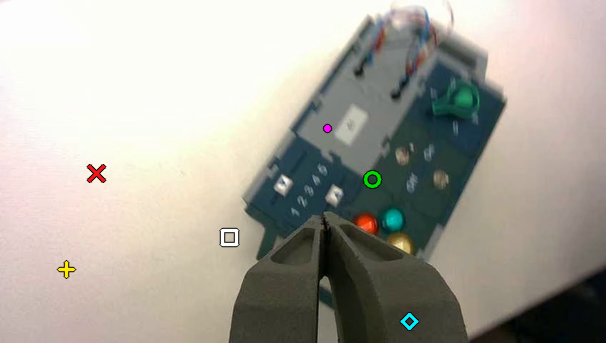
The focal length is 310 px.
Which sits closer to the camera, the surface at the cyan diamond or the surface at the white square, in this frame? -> The surface at the cyan diamond
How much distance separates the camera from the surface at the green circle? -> Roughly 37.5 cm
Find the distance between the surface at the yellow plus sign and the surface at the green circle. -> Roughly 41.2 cm
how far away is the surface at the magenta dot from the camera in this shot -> Roughly 38.5 cm
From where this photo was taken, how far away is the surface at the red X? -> Roughly 43.3 cm
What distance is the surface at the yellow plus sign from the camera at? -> Roughly 40.1 cm
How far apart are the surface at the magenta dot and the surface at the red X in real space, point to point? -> Roughly 32.9 cm
